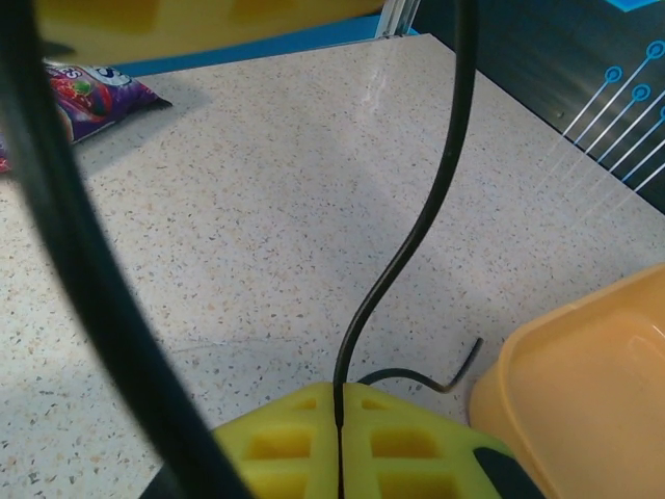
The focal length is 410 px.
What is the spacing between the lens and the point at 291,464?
2.37 inches

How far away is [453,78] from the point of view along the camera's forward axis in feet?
1.813

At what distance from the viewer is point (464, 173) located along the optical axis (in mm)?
430

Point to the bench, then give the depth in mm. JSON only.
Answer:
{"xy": [260, 208], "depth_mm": 339}

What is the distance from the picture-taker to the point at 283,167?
374 millimetres

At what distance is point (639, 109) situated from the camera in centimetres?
45.6

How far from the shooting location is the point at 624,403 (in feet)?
0.986

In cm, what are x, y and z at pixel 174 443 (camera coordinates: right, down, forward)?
(-1.5, 1.8, 3.8)

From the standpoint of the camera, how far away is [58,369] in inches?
9.17

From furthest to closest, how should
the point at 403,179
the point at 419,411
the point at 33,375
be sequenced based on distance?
the point at 403,179 → the point at 33,375 → the point at 419,411

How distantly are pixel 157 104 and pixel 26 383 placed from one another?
0.269 metres

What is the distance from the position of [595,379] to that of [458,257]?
0.139 meters

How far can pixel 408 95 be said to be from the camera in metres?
0.499

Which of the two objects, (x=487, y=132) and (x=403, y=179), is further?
(x=487, y=132)

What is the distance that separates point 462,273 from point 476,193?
0.109m

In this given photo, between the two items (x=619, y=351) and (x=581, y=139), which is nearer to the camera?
(x=619, y=351)

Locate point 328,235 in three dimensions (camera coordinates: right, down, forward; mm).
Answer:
(-4, -15, 339)
